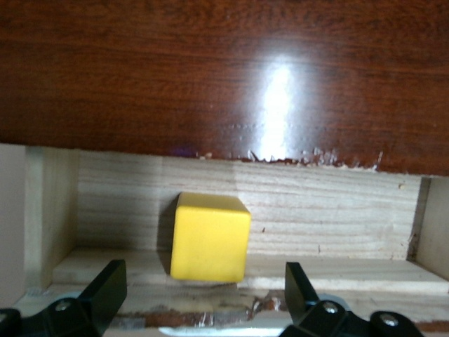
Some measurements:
### Tell the distance of the fingers tips to the yellow block. In inches, please.
1.1

